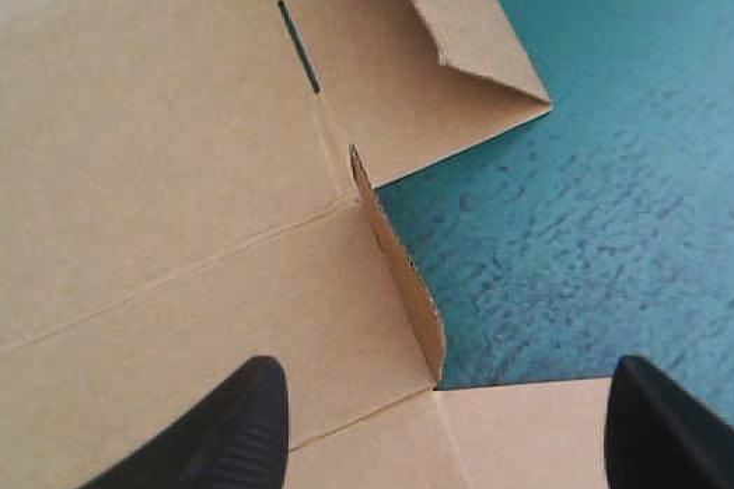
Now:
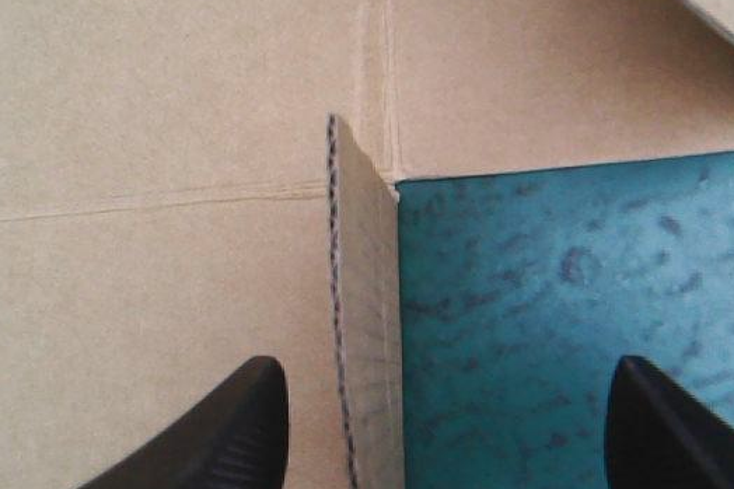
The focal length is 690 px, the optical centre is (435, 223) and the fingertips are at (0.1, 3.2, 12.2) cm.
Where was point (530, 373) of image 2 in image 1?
[463, 260]
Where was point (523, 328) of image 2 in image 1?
[452, 241]
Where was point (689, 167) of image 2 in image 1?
[502, 139]
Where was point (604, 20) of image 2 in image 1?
[437, 86]
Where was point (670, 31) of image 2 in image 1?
[467, 83]
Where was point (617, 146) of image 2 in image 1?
[465, 141]
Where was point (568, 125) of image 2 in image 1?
[439, 138]
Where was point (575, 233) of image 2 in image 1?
[461, 187]
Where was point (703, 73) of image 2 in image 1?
[491, 96]
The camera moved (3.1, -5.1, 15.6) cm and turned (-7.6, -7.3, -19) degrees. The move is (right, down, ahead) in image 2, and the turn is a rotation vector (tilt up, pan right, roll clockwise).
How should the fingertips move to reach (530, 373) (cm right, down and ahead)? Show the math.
In image 1: (463, 260)
Lens distortion: small
Corrected for the turn = (463, 260) rotated by (7.6, 7.3, 19) degrees = (552, 192)
Parallax in y = 192 − 373 = -181 px
Pixels from centre = 192 − 223 = -31 px
Depth = (focal length × move down − pixels from centre × move ahead) / parallax = (690 × (-5.1) − (-31) × 15.6) / (-181) = (-3519 − (-483.6)) / (-181) = -3035.4 / (-181) = 16.8 cm
Right of the camera = (x − centre x) × depth / focal length = (530 − 435) × 16.8 / 690 = 2.3 cm
Down from the camera = (y − centre y) × depth / focal length = (373 − 223) × 16.8 / 690 = 3.7 cm
From the fingertips = (right, down, depth) − fingertips = (2.3, 3.7, 16.8) − (0.1, 3.2, 12.2) = (2.2, 0.5, 4.6) cm
Is that point where the fingertips would close? no
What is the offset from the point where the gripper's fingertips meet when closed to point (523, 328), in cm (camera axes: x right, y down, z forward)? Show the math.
In image 1: (452, 241)
Lens distortion: small
Corrected for the turn = (452, 241) rotated by (7.6, 7.3, 19) degrees = (548, 170)
Parallax in y = 170 − 328 = -158 px
Pixels from centre = 170 − 223 = -53 px
Depth = (focal length × move down − pixels from centre × move ahead) / parallax = (690 × (-5.1) − (-53) × 15.6) / (-158) = (-3519 − (-826.8)) / (-158) = -2692.2 / (-158) = 17.0 cm
Right of the camera = (x − centre x) × depth / focal length = (523 − 435) × 17.0 / 690 = 2.2 cm
Down from the camera = (y − centre y) × depth / focal length = (328 − 223) × 17.0 / 690 = 2.6 cm
From the fingertips = (right, down, depth) − fingertips = (2.2, 2.6, 17.0) − (0.1, 3.2, 12.2) = (2.1, -0.6, 4.8) cm
Is that point where the fingertips would close? no
